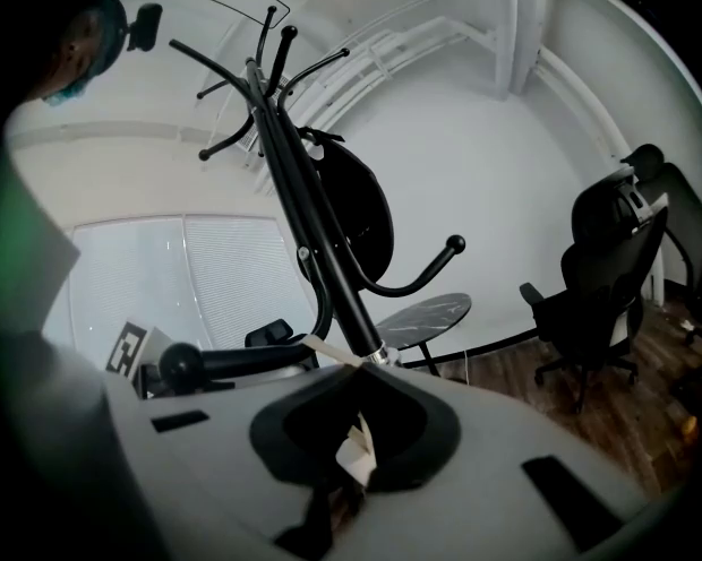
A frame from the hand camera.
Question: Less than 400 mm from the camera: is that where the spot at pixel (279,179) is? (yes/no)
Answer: yes

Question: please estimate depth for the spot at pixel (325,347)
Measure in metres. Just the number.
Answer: 0.111

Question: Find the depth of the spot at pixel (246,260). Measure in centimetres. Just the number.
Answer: 158.5

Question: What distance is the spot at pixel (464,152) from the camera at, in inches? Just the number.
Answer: 40.7

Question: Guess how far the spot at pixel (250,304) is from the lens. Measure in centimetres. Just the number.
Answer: 147.3

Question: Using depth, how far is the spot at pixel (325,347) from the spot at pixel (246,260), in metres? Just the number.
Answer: 1.825

